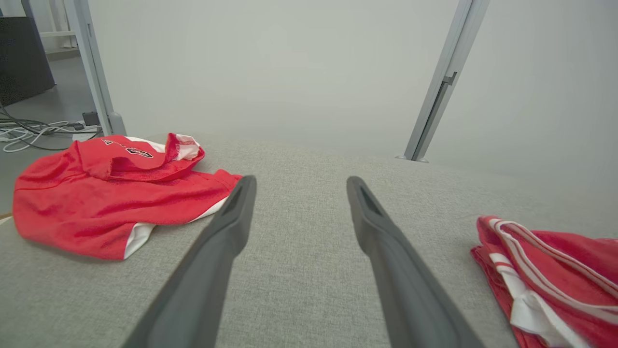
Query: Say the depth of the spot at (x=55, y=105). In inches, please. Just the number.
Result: 52.7
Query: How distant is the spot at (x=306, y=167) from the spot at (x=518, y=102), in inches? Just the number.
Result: 26.0
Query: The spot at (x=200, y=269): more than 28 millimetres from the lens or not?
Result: yes
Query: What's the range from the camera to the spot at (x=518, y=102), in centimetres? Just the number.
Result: 62.0
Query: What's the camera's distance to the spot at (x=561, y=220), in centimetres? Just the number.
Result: 31.7
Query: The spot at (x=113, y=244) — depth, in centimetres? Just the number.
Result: 19.7
